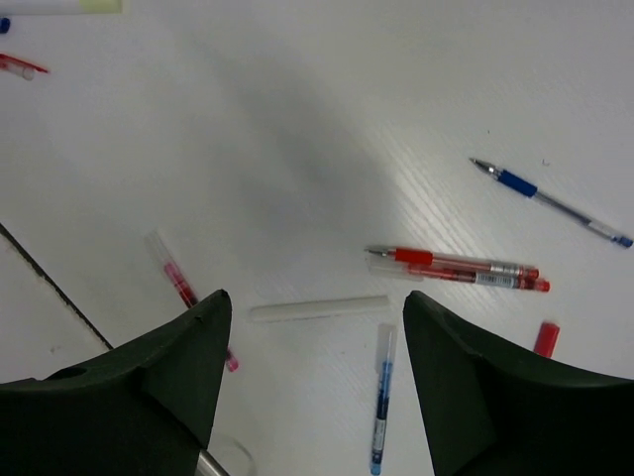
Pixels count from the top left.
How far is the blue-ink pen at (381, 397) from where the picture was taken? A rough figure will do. 34cm
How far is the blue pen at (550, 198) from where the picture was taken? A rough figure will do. 30cm
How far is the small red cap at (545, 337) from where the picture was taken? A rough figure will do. 32cm
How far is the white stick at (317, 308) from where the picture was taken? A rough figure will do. 34cm
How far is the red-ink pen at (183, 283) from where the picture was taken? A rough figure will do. 35cm
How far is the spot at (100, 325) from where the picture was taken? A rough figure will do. 36cm
